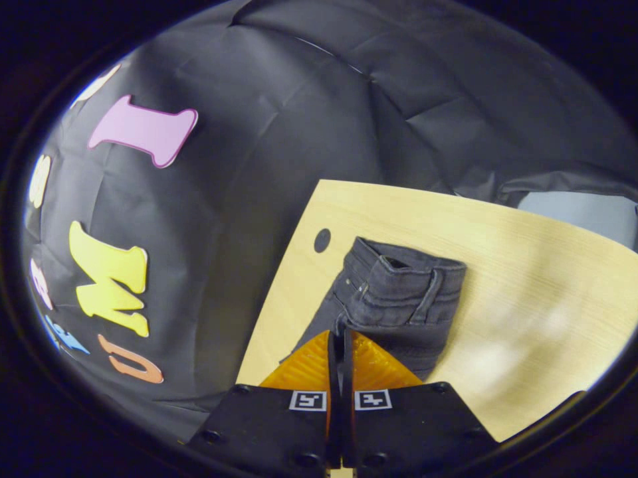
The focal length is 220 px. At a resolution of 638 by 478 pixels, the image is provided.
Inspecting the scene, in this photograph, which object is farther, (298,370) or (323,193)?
(323,193)

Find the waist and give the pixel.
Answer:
[403, 285]

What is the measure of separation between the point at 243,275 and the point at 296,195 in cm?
26.8

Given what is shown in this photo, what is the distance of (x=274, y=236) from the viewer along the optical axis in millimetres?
528

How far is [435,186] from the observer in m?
0.767

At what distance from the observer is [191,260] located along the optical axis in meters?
0.426

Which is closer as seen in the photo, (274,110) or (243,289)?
(274,110)

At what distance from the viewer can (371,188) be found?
0.348m

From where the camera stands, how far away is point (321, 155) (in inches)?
19.84

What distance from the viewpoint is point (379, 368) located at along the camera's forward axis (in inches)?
3.20

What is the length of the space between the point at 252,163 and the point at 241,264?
274 millimetres

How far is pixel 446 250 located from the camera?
20.1cm

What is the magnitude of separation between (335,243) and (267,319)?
0.323m

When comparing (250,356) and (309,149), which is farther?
(250,356)

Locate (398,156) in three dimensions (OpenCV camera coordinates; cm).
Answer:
(25.9, -31.7, 62.5)

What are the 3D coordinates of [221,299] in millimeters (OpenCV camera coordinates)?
(-262, 179, 502)

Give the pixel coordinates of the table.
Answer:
(543,279)

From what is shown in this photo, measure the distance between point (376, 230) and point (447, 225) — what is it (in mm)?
114

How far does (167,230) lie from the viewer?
37.6cm
